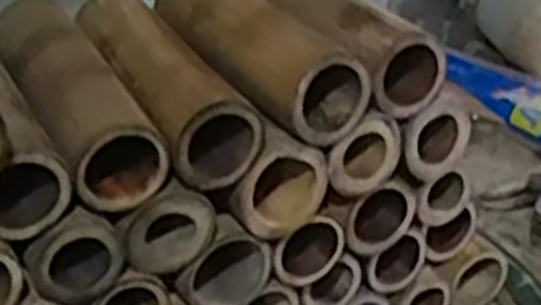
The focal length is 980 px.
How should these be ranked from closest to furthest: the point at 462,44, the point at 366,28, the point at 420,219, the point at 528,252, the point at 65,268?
the point at 65,268, the point at 366,28, the point at 420,219, the point at 528,252, the point at 462,44

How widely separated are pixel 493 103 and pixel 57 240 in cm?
57.1

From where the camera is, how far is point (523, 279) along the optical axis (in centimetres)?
73.8

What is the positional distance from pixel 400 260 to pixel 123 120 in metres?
0.268

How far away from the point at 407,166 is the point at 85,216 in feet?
0.693

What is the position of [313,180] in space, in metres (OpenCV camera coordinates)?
(0.025, 0.017, 0.580)

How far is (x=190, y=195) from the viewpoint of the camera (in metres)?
0.532

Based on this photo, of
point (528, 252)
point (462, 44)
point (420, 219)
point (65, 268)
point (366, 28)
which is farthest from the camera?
point (462, 44)

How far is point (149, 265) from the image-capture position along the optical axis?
54.4 cm

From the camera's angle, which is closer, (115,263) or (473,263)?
(115,263)

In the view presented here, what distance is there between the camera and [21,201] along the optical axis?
1.653ft

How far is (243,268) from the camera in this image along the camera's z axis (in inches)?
23.71

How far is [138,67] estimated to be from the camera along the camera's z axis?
1.859 feet

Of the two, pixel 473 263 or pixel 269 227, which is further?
pixel 473 263

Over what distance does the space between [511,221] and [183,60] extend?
1.253 feet

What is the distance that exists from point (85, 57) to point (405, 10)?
2.129 ft

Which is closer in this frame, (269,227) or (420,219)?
(269,227)

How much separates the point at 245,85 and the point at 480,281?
0.280 meters

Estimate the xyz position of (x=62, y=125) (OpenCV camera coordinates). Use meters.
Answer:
(-0.106, -0.014, 0.511)

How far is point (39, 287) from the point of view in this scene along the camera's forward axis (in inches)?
20.28

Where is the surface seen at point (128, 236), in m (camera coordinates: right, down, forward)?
(-0.075, 0.044, 0.526)

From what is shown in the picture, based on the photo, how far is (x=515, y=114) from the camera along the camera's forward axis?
940 millimetres

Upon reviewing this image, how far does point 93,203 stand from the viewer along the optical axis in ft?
1.662
